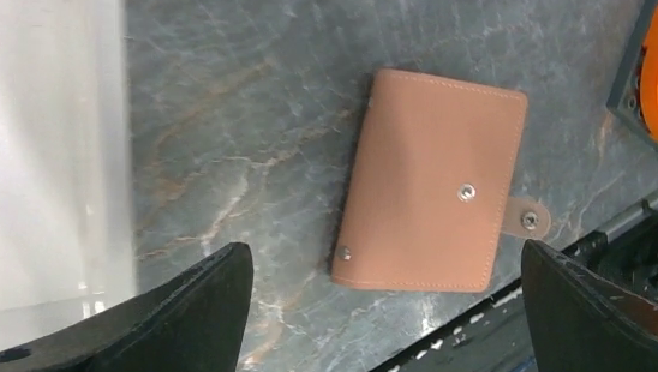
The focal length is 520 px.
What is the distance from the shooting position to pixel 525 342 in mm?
351

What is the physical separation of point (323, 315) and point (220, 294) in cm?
15.0

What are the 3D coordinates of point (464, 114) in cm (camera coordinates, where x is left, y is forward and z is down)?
(-6.4, 24.0, -3.4)

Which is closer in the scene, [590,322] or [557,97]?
[590,322]

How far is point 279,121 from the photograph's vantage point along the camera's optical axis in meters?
0.234

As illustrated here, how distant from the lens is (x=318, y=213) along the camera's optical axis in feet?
0.829

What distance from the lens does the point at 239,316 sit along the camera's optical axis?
13.9 cm

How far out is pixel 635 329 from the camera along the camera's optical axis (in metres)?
0.078

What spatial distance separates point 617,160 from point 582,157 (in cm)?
4.3

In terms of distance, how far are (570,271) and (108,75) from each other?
0.565ft

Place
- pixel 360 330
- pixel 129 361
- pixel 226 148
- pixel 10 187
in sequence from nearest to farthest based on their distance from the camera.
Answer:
1. pixel 129 361
2. pixel 10 187
3. pixel 226 148
4. pixel 360 330

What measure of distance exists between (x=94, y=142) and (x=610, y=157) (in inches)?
13.13

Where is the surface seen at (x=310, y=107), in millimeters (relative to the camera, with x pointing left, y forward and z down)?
(8, 240, -36)

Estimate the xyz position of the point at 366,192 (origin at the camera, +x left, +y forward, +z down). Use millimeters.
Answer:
(-18, 243, 3)

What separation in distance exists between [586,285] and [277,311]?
0.174 meters

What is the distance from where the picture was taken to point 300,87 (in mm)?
236

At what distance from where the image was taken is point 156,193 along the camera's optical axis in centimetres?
21.6

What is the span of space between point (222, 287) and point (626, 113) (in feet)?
1.085

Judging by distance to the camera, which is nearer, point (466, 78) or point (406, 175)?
point (406, 175)

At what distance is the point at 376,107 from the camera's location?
24.0 centimetres

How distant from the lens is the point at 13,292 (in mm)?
199

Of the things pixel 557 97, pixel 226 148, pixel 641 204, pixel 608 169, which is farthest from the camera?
pixel 641 204

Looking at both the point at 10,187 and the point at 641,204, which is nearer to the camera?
the point at 10,187
